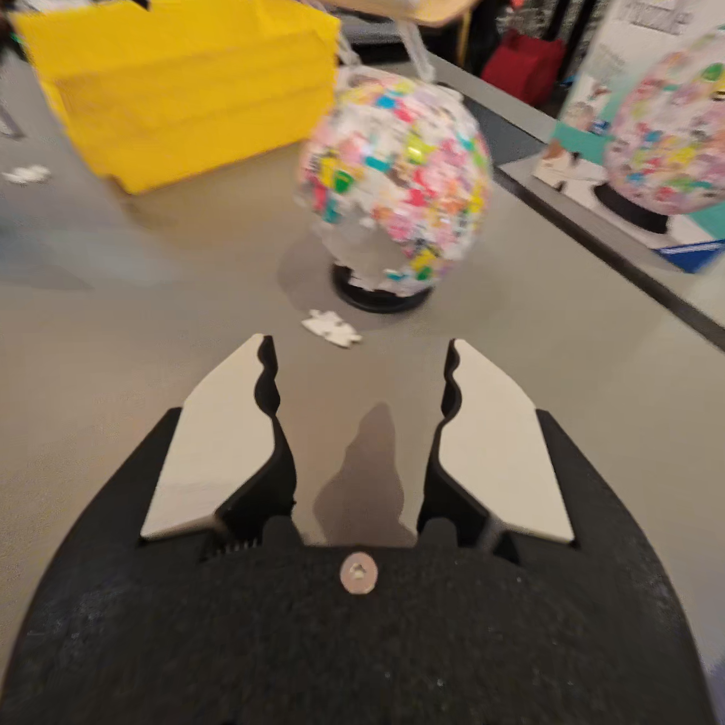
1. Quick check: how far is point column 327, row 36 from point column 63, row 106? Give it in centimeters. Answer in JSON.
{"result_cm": 27.4}
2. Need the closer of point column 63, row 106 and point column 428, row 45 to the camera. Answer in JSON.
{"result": "point column 63, row 106"}
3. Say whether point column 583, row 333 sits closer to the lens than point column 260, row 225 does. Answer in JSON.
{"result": true}
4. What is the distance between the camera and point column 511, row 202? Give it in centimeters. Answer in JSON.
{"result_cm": 32.9}
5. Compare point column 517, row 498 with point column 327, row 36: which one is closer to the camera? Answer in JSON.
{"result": "point column 517, row 498"}
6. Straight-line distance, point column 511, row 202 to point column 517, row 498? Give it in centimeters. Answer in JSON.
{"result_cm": 35.7}
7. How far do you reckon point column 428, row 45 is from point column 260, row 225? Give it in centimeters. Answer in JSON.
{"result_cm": 119.2}
